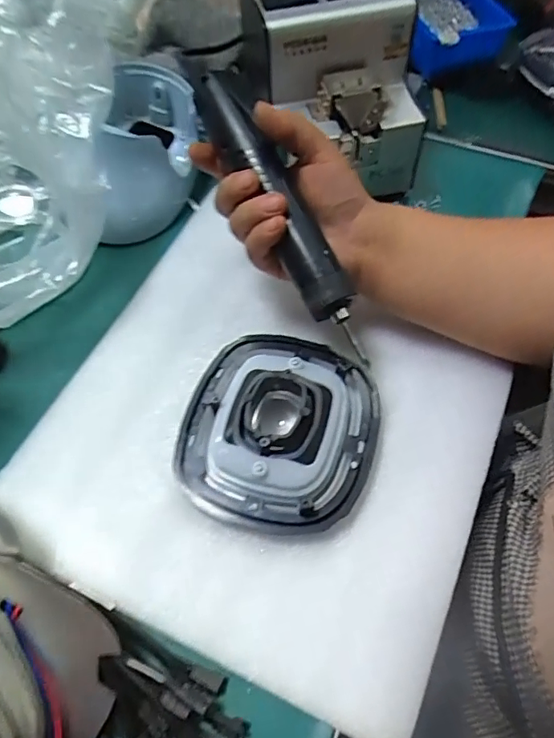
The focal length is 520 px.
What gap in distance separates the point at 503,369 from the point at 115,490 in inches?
11.81

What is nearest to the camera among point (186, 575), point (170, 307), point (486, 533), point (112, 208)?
point (186, 575)

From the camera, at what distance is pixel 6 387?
0.42 metres

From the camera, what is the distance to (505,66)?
0.60 metres

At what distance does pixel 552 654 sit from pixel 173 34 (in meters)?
0.67

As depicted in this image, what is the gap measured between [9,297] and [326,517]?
0.956ft

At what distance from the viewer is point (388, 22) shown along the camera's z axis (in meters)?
0.42

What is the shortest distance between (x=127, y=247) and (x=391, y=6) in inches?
11.96

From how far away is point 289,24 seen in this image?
410 mm

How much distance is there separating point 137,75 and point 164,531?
0.42 meters

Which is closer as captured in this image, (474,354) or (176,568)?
(176,568)

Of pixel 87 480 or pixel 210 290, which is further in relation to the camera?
pixel 210 290

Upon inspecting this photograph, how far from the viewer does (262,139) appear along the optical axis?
1.152ft

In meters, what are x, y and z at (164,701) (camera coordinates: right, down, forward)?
(-0.063, 0.185, 0.290)

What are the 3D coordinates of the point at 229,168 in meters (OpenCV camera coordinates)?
(-0.034, -0.144, 0.374)

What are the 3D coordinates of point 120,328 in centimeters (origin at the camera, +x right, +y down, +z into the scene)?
(-12.5, -3.2, 41.8)

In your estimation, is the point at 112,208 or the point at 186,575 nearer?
the point at 186,575

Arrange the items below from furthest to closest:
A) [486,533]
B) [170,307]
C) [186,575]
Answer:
[170,307], [486,533], [186,575]

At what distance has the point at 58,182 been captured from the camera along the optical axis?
41.7 centimetres

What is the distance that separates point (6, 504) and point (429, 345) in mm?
322

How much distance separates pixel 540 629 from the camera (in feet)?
0.91

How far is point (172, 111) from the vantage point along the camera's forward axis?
1.707 feet

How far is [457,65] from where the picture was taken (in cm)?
59.3
